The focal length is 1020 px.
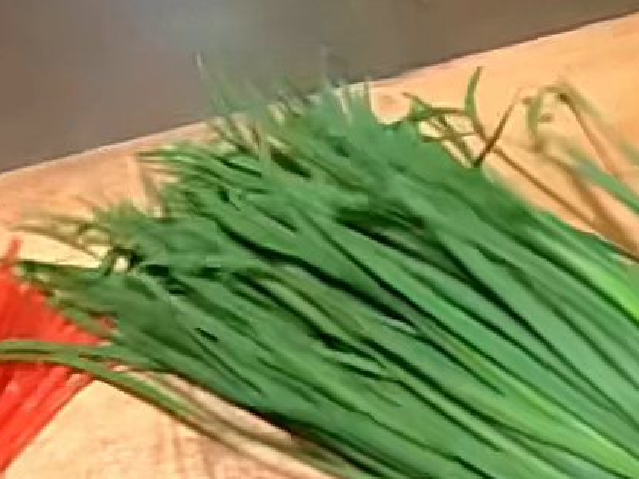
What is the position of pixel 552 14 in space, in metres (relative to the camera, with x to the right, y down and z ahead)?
(0.374, -0.357, 1.632)

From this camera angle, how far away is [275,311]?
0.47 meters

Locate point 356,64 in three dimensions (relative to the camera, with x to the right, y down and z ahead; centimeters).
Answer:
(6.0, -27.1, 161.6)

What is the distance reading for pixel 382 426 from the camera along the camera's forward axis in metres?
0.42

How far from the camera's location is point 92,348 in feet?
1.70

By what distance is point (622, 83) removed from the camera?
2.014 ft

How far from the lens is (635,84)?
0.61 meters

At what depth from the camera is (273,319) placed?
0.47 meters

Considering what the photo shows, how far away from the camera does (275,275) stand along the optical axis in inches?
18.60

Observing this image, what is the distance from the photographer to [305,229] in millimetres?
472

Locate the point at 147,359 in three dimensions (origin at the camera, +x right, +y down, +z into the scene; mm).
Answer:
(-84, 60, 509)

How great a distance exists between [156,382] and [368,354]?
0.412ft

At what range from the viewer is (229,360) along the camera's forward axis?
475 millimetres
